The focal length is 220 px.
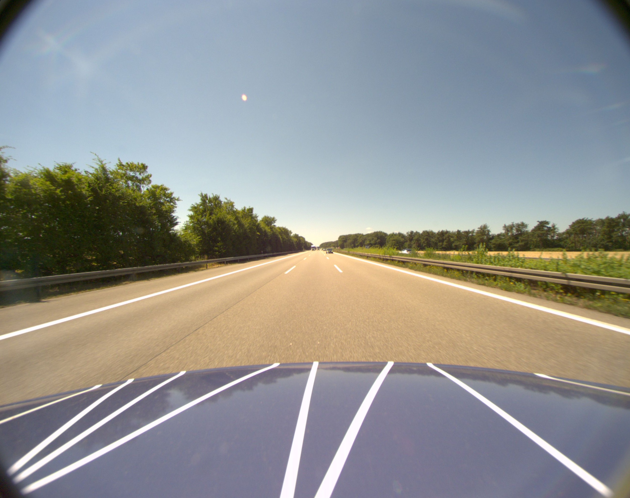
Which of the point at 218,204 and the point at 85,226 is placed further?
the point at 218,204

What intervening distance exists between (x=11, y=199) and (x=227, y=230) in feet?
61.6

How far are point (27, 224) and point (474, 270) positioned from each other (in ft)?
62.7

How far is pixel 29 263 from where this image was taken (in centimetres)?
963

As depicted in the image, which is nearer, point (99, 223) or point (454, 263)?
point (454, 263)

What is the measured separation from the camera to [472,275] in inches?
381

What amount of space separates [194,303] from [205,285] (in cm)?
404

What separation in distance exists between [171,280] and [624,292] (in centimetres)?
1744

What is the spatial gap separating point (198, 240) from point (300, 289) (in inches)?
716

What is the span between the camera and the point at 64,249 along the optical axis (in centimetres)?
1074

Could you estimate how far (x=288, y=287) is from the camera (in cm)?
951

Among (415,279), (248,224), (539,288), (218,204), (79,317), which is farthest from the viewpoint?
(248,224)

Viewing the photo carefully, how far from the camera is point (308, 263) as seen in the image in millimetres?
23624

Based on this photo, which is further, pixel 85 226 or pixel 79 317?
pixel 85 226

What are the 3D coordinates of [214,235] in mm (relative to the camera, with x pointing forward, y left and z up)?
(26411, 12142, 1973)

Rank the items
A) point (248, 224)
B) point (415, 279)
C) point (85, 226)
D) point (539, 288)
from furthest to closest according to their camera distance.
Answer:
point (248, 224) → point (85, 226) → point (415, 279) → point (539, 288)

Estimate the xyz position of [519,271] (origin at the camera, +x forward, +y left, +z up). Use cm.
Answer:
(758, -696, -69)

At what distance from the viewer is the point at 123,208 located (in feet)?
45.7

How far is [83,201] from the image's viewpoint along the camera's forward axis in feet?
36.5

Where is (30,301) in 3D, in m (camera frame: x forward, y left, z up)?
(8.41, 10.85, -1.88)

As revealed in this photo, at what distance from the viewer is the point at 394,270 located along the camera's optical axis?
47.5 feet

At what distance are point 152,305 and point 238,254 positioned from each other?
78.7 ft

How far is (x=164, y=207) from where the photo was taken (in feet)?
57.3
